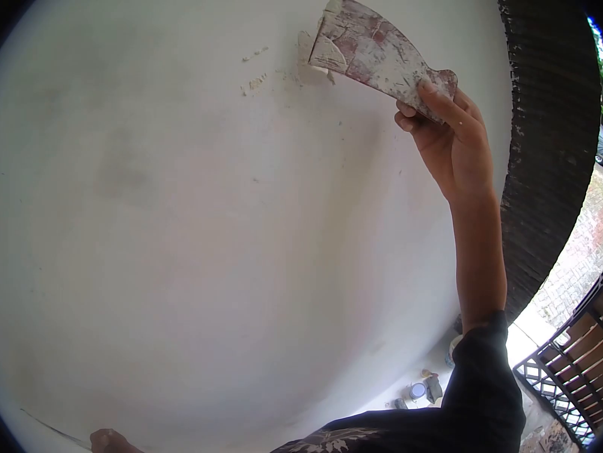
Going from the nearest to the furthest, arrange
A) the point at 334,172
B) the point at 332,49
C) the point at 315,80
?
1. the point at 332,49
2. the point at 315,80
3. the point at 334,172

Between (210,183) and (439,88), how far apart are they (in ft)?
0.68

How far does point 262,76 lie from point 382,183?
17.4cm

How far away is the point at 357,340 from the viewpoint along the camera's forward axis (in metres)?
0.40

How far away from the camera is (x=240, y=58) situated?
0.13 m

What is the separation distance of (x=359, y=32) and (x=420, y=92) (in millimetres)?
69

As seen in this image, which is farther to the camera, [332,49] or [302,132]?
[302,132]

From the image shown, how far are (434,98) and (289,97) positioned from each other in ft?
0.38

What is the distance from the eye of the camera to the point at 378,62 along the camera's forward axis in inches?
5.47

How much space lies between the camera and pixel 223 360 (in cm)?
23.6

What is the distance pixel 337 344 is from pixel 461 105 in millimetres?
382

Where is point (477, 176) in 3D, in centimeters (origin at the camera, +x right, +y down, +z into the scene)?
(14.5, -4.3, 14.8)

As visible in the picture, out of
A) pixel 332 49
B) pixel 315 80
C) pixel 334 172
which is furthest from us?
pixel 334 172

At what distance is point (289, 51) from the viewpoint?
140 mm

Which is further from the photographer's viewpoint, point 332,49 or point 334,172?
point 334,172

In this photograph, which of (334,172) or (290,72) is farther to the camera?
(334,172)

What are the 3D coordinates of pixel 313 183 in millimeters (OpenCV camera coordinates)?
(10, -38, 205)

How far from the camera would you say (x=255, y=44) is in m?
0.13

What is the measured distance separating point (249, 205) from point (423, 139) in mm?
177

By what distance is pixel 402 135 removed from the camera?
0.764 ft

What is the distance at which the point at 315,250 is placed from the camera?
0.24m

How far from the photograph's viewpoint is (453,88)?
147 mm

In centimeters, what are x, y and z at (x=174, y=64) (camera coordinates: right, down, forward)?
(-9.1, -11.6, 11.7)
